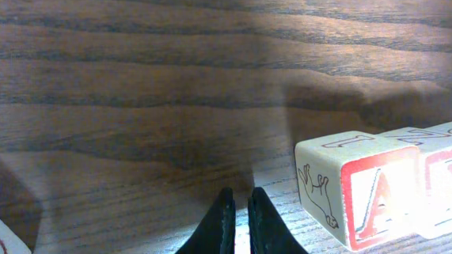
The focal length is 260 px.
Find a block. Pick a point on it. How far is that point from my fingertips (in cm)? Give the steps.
Where the fingertips would meet: at (237, 202), depth ~ 9.5 cm
Block: at (357, 165), depth ~ 7.6 cm
Ahead = object depth - fingertip depth = 7.6 - 9.5 = -1.9 cm
Right of the fingertips ~ 3.6 cm
Down from the fingertips ~ -1.8 cm
Total distance = sqrt(ahead**2 + right**2 + down**2) = sqrt((-1.9)**2 + 3.6**2 + (-1.8)**2) = 4.5 cm
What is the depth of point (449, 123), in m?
0.116
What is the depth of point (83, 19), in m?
0.080
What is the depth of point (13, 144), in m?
0.078
